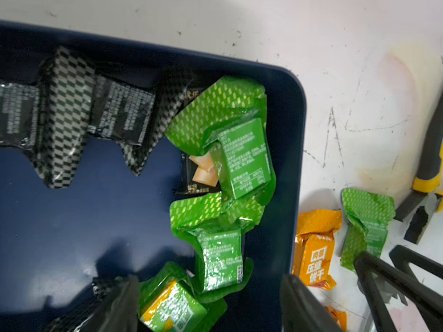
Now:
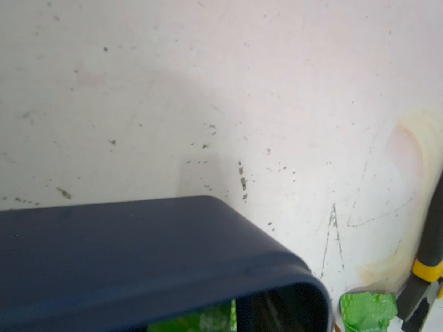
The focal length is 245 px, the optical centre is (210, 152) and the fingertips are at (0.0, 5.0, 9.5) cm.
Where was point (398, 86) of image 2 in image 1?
[385, 20]
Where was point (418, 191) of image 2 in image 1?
[413, 114]
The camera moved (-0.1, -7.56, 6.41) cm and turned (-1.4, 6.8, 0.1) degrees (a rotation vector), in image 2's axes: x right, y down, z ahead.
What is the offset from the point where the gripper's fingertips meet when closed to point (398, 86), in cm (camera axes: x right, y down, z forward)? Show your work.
Match in image 1: (385, 20)
Lens distortion: small, but non-square pixels can throw off triangulation
Depth by eye ≈ 17.5 cm
Right of the camera ≈ 13.5 cm
Down from the camera ≈ -4.5 cm
From the fingertips = (right, down, depth) − fingertips = (13.5, -4.5, 17.5) − (0.0, 5.0, 9.5) = (13.5, -9.5, 8.0) cm
If I closed now, would that point be between the fingertips? no
